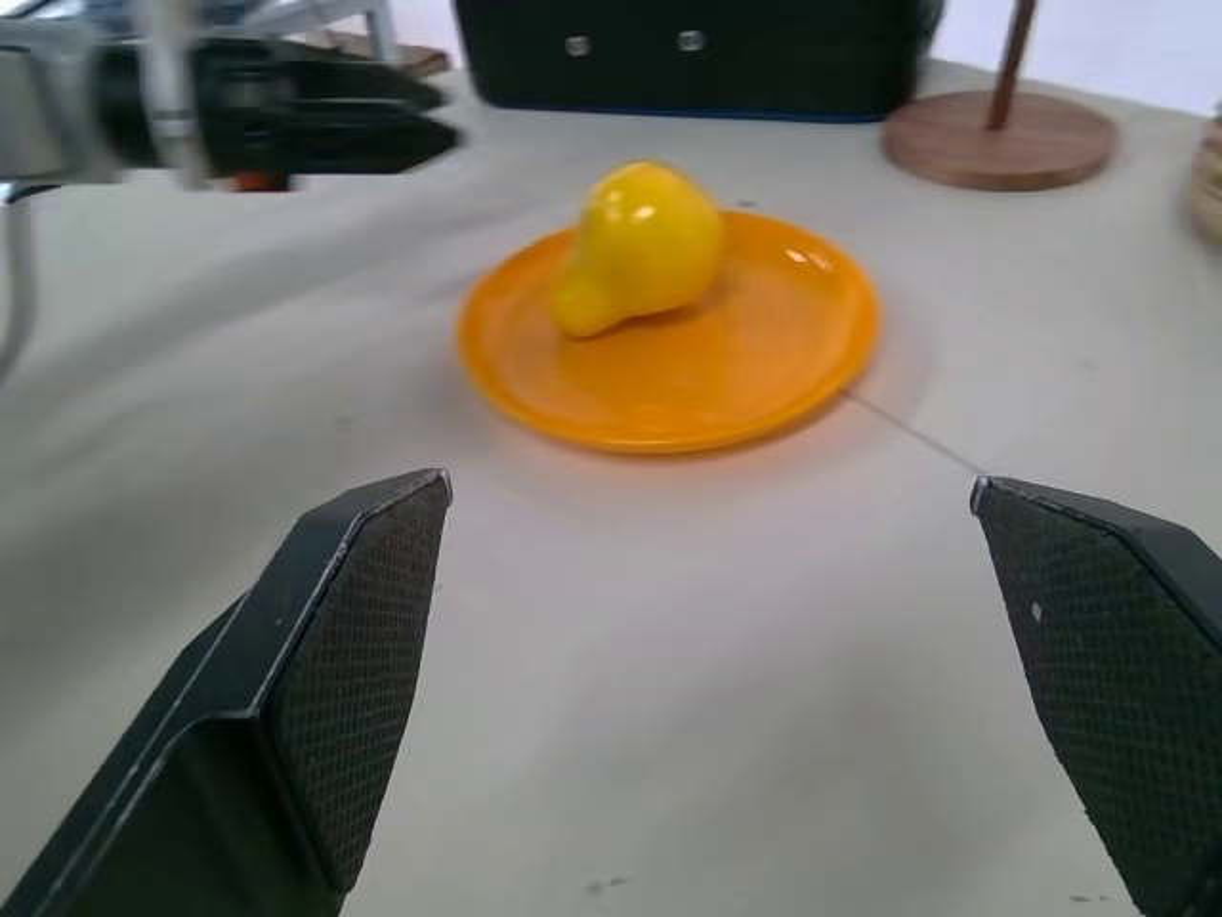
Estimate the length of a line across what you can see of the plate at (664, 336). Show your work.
True span ≈ 18.9 cm
Endpoints: (462, 359), (878, 313)
Apparent span = √((878 − 462)² + (359 − 313)²) = 419 px
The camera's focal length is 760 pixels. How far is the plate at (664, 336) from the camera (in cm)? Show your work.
Distance from the camera = focal length × true span / apparent span = 760 × 18.9 / 419 = 34.3 cm
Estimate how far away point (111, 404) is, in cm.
38.0
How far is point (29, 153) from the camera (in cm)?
29.3
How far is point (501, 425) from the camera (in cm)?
33.8
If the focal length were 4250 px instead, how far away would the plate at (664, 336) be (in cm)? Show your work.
Distance from the camera = focal length × true span / apparent span = 4250 × 18.9 / 419 = 191.7 cm
